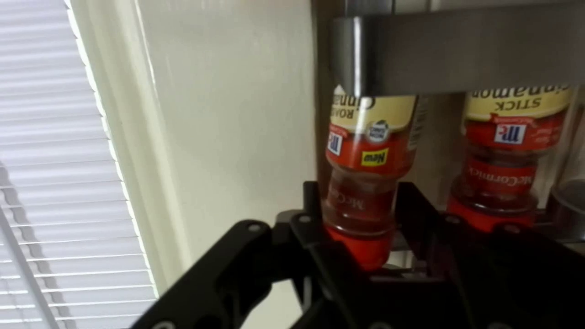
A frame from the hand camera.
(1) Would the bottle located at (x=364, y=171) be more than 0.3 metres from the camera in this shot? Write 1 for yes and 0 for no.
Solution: 0
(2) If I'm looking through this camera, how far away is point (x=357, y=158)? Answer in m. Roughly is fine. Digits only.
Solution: 0.15
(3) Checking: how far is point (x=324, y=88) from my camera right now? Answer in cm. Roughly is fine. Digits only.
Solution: 18
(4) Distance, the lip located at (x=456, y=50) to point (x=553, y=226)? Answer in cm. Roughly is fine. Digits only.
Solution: 12
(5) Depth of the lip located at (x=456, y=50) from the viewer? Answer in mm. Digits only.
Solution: 105
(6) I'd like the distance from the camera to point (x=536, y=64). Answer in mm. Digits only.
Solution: 106
